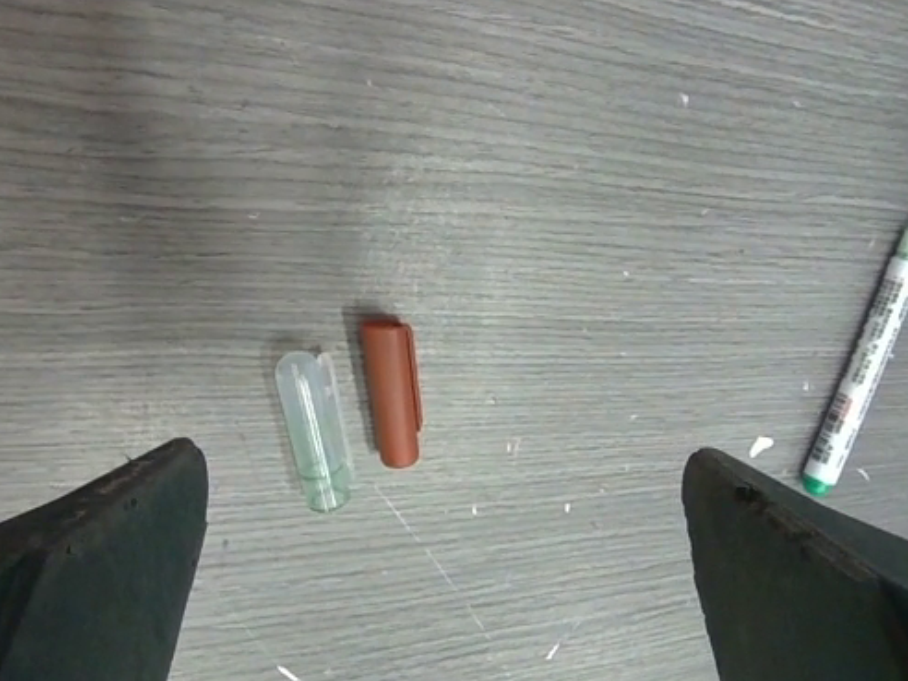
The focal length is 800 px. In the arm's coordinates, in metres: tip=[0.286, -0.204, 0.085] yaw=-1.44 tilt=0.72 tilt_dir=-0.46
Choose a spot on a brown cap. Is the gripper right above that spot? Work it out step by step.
Brown cap: at (388, 333)
Going straight down, the gripper lands at: (335, 368)
Gap right in the image ≈ 0.013 m
Gap up in the image ≈ 0.009 m
Image right, in the arm's axes = (cos(yaw), sin(yaw)) = (cos(-1.44), sin(-1.44)) = (0.130, -0.991)
Image up, in the arm's axes = (-sin(yaw), cos(yaw)) = (0.991, 0.130)
Move = gap right × image right + gap up × image up = 0.013 × (0.130, -0.991) + 0.009 × (0.991, 0.130) = (0.011, -0.012) m
New position = tip + move = (0.286, -0.204) + (0.011, -0.012) = (0.297, -0.216) m
Distance to move = √(0.011² + (-0.012)²) = 0.016 m
Lined up (within 0.02 m)? 0.016 < 0.02, so yes
